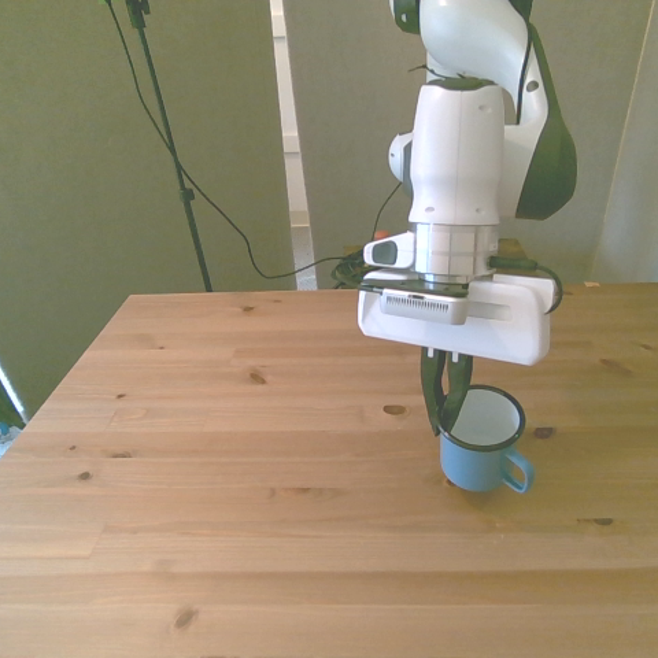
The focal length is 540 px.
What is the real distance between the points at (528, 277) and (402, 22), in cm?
53.0
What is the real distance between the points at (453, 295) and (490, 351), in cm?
6.4
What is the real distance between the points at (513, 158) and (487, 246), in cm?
11.1
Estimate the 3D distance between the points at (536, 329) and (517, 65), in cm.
32.5
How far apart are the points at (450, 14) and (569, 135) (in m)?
0.21
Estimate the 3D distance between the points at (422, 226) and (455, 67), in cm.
30.3
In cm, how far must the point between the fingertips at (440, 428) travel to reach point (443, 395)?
4.4
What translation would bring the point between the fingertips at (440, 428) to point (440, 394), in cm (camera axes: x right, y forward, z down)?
-0.3, -2.1, -3.9
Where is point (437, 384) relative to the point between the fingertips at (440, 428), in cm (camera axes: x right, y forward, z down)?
-0.6, -2.1, -4.9
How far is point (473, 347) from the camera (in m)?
0.52
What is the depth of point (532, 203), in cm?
55.5
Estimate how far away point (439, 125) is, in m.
0.47
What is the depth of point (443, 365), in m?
0.55
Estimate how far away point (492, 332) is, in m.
0.50
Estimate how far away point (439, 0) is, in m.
0.63
